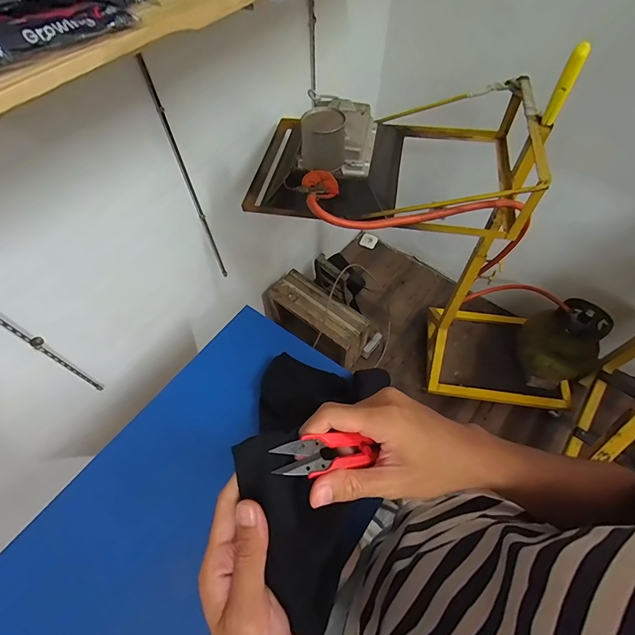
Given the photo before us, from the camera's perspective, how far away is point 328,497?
24.2 centimetres

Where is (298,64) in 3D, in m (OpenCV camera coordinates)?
(-0.055, -0.719, 1.046)

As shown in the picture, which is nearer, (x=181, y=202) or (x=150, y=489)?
(x=150, y=489)

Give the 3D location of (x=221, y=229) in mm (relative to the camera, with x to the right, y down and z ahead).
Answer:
(-315, -289, 1205)

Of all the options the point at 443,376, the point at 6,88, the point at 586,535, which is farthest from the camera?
the point at 443,376

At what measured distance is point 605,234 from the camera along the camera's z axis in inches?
49.25

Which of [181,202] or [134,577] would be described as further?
[181,202]

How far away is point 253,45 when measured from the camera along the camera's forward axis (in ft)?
3.236

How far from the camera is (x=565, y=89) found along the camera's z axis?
2.255 ft

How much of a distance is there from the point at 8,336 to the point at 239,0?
2.462 feet

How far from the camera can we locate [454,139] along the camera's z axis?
40.36 inches

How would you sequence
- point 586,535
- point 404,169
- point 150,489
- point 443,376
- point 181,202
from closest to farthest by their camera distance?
point 586,535, point 150,489, point 181,202, point 404,169, point 443,376

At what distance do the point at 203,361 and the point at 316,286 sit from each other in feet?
2.086

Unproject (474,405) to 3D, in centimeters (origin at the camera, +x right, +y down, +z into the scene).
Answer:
(66.4, 37.0, 155.6)

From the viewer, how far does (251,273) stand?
1453 millimetres

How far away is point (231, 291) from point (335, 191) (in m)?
0.742

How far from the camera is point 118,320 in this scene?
1084 mm

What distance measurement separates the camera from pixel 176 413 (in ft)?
2.977

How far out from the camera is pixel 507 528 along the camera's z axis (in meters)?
0.341

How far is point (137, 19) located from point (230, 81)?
748 mm

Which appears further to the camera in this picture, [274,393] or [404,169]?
[404,169]

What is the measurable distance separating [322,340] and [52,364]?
3.285ft

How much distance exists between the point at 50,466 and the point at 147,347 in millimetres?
406
